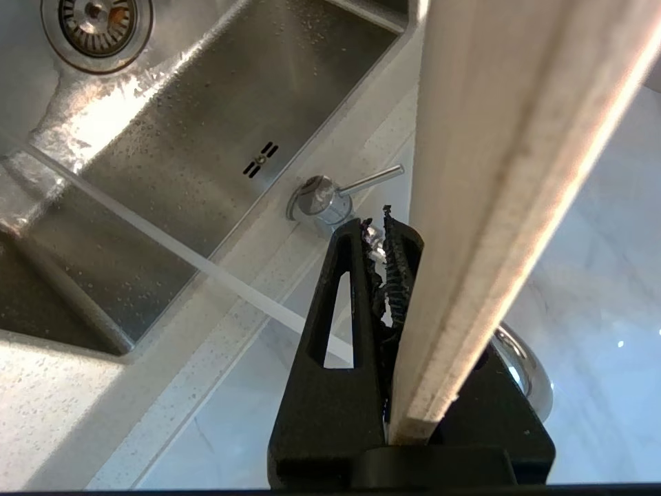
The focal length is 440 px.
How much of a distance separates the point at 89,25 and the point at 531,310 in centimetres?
57.3

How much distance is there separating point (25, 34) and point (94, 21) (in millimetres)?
69

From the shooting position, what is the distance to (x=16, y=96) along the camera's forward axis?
43.4cm

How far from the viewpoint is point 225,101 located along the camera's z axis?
54.3 centimetres

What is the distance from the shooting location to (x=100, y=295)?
0.478 m

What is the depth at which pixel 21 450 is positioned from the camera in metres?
0.369

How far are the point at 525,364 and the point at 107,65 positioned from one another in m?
0.530

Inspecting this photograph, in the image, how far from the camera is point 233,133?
0.529m

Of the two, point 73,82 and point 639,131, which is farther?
point 639,131

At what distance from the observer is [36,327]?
358mm

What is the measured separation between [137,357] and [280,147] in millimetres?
274

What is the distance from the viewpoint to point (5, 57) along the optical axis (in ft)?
1.339

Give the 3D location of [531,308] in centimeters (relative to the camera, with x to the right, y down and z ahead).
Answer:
(23.7, 7.1, 52.0)

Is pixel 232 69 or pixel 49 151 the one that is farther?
pixel 232 69

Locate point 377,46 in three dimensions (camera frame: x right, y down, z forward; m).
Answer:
(0.059, -0.252, 0.554)

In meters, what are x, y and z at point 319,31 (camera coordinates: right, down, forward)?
(-0.014, -0.277, 0.567)

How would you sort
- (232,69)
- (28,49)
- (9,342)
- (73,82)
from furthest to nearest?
(232,69) → (73,82) → (28,49) → (9,342)

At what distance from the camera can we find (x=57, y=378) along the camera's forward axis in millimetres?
359

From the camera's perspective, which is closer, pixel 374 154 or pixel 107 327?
pixel 107 327

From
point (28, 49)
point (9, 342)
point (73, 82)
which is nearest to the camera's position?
point (9, 342)

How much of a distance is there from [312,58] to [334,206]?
0.714 ft

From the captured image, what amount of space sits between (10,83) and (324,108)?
316 mm

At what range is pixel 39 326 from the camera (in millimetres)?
365
